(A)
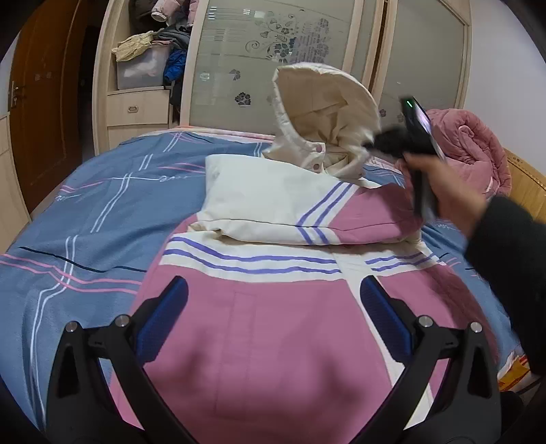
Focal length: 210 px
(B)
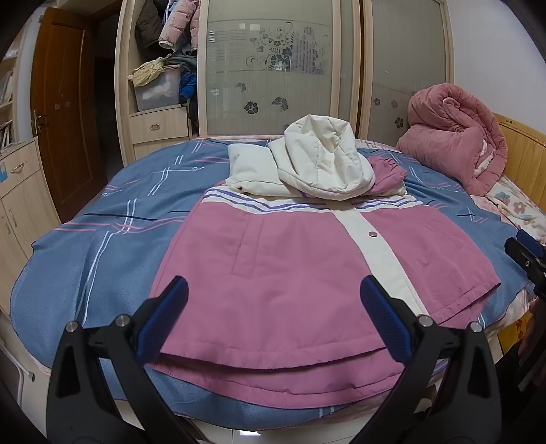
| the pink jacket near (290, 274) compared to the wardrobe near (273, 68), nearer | The pink jacket. |
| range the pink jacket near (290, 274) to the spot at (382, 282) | 0.12m. |
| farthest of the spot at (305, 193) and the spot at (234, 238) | The spot at (305, 193). |
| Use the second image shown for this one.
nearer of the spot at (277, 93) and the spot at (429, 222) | The spot at (429, 222). |
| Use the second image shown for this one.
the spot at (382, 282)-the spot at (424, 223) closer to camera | The spot at (382, 282). |
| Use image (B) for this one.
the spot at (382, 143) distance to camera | 1.23m. |
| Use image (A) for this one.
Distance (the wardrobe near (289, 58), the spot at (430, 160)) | 0.91m. |
